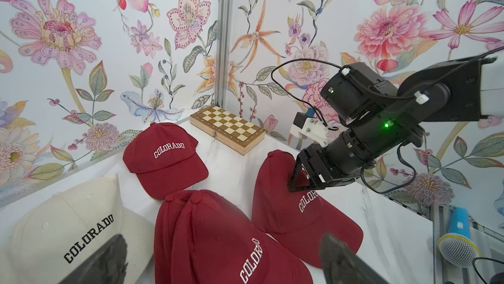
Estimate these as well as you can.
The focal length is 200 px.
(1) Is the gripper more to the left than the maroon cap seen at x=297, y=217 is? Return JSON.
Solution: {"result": true}
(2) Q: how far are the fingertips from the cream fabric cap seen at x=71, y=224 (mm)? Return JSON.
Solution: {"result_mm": 327}
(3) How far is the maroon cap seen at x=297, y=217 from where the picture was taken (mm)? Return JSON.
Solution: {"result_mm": 363}
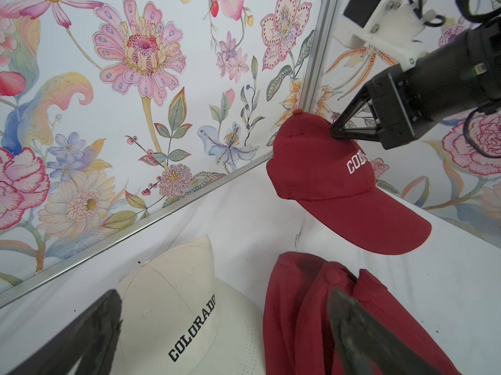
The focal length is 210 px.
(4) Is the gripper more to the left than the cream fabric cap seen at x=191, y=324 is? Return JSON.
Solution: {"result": false}
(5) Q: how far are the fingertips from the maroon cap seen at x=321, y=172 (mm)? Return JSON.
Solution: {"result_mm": 212}
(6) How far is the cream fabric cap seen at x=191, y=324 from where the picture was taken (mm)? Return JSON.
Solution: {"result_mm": 251}
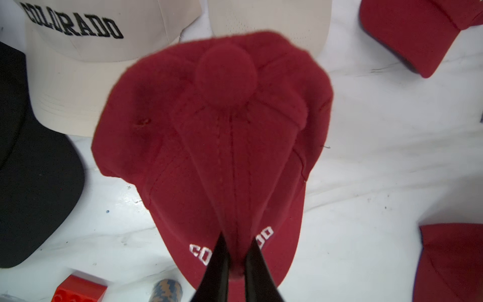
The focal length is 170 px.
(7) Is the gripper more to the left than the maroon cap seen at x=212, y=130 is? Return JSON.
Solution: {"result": false}
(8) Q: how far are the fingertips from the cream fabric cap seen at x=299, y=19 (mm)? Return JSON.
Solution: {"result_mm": 258}
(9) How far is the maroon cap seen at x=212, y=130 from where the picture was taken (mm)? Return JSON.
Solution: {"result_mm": 67}
